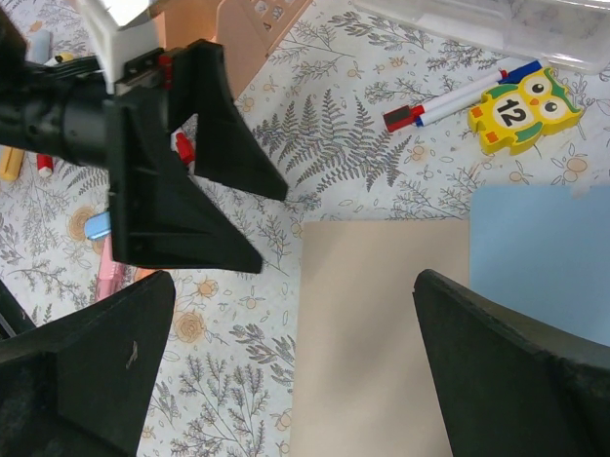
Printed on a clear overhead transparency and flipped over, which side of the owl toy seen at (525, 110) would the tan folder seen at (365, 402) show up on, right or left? right
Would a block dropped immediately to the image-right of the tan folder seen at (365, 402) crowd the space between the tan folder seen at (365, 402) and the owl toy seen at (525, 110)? yes
